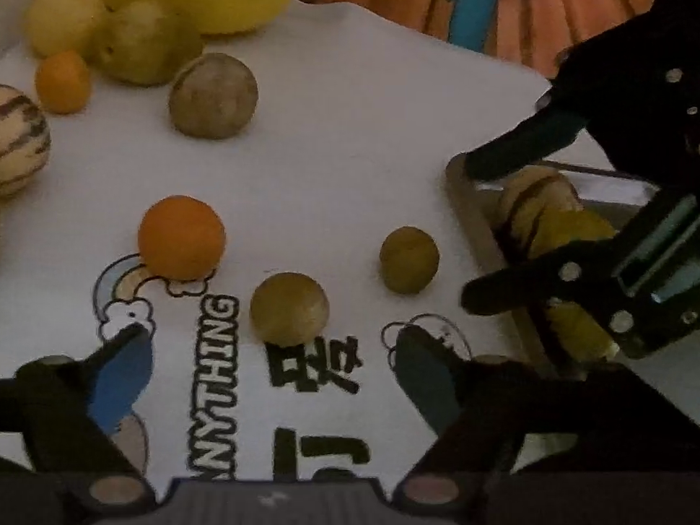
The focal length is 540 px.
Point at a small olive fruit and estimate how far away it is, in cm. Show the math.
Position in the image: (289, 307)
Opposite edges: (248, 312), (329, 312)
Apparent size = 329 - 248 = 81 px
Actual size ~ 2.9 cm
Distance = focal length * actual size / apparent size = 540 * 2.9 / 81 = 19.3 cm
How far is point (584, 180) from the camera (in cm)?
32.4
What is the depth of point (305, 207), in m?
0.264
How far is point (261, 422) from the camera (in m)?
0.168
